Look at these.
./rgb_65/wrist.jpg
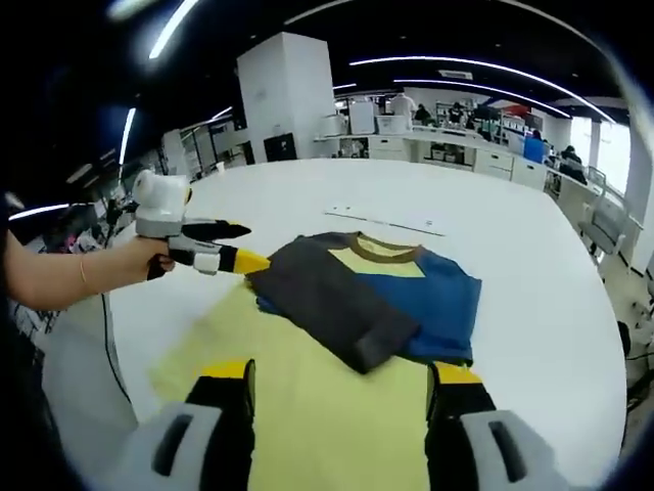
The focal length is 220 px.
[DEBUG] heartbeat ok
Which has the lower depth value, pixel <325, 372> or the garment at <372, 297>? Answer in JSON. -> {"result": "pixel <325, 372>"}
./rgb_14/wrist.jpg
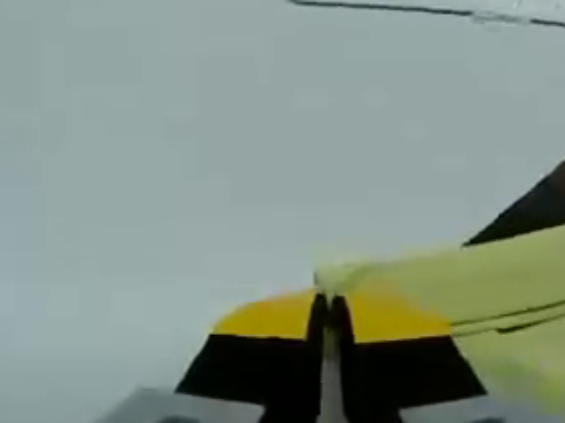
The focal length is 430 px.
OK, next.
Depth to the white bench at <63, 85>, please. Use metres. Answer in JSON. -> {"result_m": 0.19}
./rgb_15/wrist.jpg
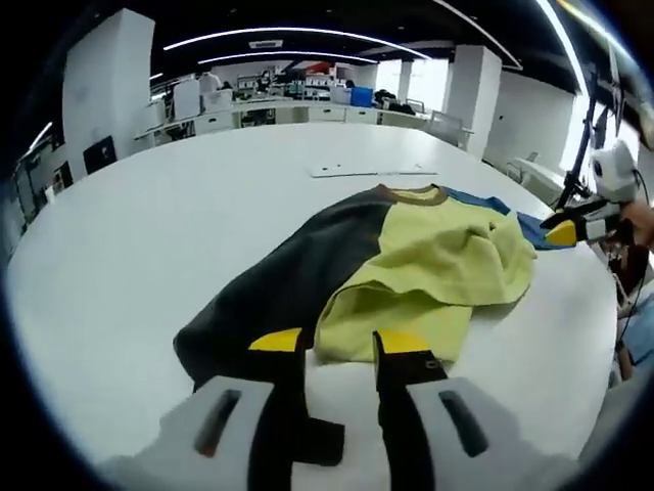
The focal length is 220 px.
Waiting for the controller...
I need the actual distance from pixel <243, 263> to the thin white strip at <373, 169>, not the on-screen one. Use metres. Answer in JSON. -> {"result_m": 0.31}
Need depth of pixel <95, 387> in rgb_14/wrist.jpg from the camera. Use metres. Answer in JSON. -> {"result_m": 0.12}
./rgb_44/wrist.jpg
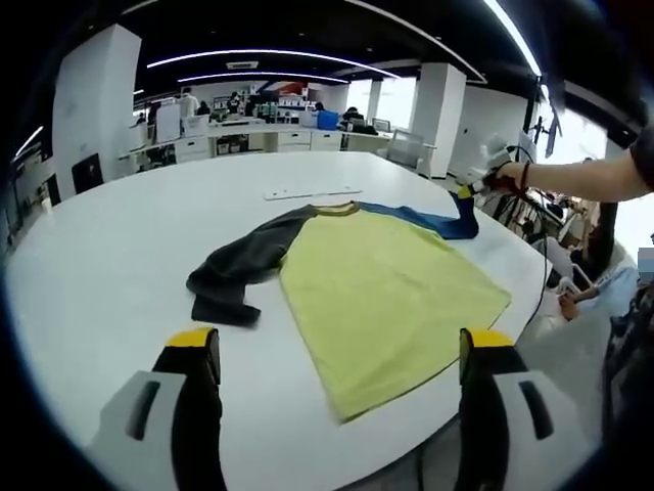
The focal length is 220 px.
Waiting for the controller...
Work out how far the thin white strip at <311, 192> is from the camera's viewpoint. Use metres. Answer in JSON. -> {"result_m": 0.59}
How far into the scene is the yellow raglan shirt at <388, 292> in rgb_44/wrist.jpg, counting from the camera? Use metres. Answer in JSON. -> {"result_m": 0.31}
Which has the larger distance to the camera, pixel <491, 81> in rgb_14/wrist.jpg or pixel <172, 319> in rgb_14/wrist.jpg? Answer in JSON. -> {"result": "pixel <491, 81> in rgb_14/wrist.jpg"}
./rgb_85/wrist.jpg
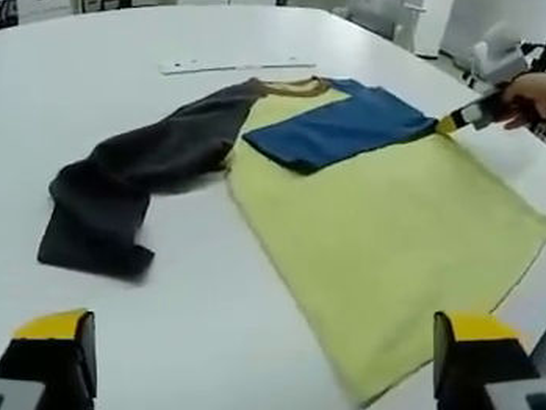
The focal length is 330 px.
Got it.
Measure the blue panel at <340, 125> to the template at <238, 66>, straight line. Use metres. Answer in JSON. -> {"result_m": 0.24}
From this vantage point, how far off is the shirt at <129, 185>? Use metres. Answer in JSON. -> {"result_m": 0.27}
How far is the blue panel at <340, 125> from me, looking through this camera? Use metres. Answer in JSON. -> {"result_m": 0.41}
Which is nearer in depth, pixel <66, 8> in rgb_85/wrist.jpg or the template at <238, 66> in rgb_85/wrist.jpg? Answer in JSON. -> {"result": "template at <238, 66> in rgb_85/wrist.jpg"}
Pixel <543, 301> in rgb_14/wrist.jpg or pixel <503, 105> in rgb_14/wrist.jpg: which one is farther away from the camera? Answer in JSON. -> {"result": "pixel <503, 105> in rgb_14/wrist.jpg"}
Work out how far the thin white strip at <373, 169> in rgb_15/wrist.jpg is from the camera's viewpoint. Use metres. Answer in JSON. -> {"result_m": 0.41}
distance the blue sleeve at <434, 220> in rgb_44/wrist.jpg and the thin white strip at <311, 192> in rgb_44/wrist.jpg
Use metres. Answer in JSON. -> {"result_m": 0.35}
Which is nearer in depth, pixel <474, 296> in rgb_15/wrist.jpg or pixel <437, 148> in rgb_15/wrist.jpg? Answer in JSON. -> {"result": "pixel <474, 296> in rgb_15/wrist.jpg"}
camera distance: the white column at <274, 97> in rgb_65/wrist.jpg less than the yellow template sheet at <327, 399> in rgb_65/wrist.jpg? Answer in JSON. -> {"result": false}
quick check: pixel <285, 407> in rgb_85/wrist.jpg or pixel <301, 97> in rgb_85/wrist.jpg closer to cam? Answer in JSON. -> {"result": "pixel <285, 407> in rgb_85/wrist.jpg"}
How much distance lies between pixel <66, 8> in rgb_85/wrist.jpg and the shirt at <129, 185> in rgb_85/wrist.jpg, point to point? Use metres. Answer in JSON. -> {"result_m": 2.18}
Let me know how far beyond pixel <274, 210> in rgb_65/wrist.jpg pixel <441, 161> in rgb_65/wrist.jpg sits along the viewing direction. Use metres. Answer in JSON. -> {"result_m": 2.94}
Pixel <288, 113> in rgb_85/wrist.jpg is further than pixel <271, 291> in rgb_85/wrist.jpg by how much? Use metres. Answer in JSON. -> {"result_m": 0.19}
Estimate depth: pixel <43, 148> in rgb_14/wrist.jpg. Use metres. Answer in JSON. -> {"result_m": 0.17}
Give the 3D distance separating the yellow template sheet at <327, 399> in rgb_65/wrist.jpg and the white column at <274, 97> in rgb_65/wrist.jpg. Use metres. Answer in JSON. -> {"result_m": 3.14}
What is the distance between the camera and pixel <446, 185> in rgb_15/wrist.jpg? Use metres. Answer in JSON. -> {"result_m": 0.39}
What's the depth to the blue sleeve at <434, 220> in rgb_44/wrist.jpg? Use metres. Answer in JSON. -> {"result_m": 0.54}
